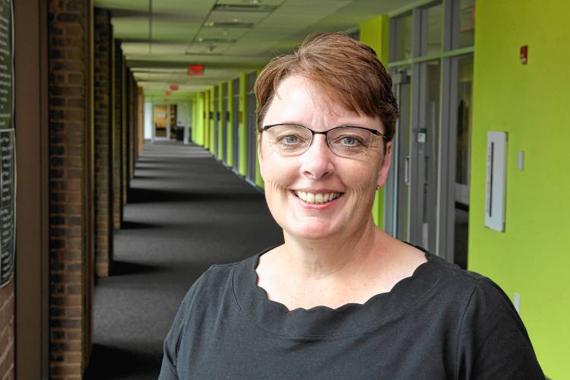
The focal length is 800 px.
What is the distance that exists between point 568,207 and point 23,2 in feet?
10.8

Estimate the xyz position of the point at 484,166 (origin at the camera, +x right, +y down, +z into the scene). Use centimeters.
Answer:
(151, -17, 605)

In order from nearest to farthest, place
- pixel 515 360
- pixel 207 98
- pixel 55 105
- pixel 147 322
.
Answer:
pixel 515 360 < pixel 55 105 < pixel 147 322 < pixel 207 98

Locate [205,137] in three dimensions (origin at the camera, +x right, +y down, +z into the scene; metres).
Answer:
(-3.87, -2.53, 39.03)

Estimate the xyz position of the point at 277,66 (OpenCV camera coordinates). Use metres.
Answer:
(-0.01, -0.22, 1.44)

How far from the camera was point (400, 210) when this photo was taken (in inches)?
358

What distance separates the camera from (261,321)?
1474 mm

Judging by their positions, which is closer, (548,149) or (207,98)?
(548,149)

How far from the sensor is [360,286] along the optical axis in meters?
1.46

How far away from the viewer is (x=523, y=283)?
5.39 m

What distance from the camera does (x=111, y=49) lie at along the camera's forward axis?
895 cm

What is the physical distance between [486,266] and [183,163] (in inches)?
863

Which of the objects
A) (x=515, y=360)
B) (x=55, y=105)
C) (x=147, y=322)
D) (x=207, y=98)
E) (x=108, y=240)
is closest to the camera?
(x=515, y=360)

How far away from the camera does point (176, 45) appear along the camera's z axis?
45.6 feet

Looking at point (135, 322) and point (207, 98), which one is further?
point (207, 98)

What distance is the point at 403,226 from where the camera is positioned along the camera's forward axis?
9039 millimetres

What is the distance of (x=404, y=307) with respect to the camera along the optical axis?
1.38m

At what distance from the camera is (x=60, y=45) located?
194 inches

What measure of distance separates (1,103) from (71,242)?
6.47ft

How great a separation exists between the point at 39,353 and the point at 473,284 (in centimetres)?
390

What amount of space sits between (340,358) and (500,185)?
4595 millimetres

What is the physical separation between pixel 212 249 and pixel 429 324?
29.4ft

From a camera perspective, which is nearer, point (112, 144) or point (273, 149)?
point (273, 149)
